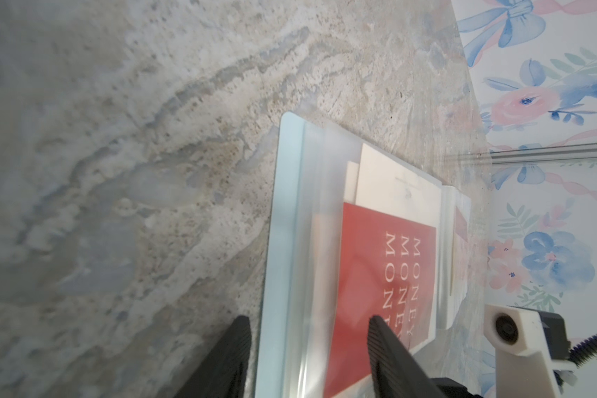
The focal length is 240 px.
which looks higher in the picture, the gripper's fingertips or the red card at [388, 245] the red card at [388, 245]
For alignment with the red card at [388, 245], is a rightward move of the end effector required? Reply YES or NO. YES
